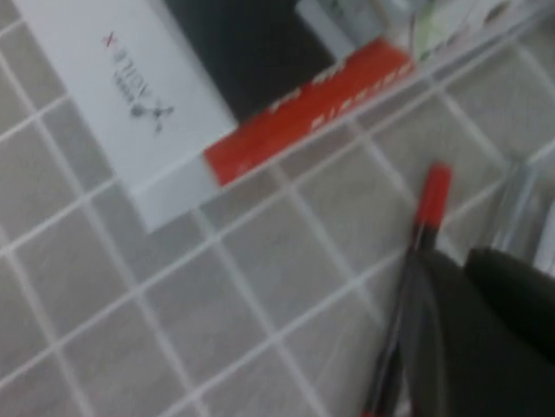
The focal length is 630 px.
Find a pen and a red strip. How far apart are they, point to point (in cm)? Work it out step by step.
Pen: at (434, 195), depth: about 26.8 cm
Red strip: at (304, 118), depth: about 27.0 cm
Difference in the image plane: about 6.3 cm
Depth difference = 27.0 - 26.8 = 0.2 cm
Straight-line distance = sqrt(difference in the image plane^2 + depth difference^2) = sqrt(6.3^2 + 0.2^2) = 6.3 cm
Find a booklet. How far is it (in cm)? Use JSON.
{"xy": [95, 30], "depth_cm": 29.1}
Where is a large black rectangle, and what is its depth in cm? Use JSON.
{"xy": [236, 24], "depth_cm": 28.2}
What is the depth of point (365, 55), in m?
0.273
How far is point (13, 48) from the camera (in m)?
0.319
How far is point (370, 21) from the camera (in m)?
0.275
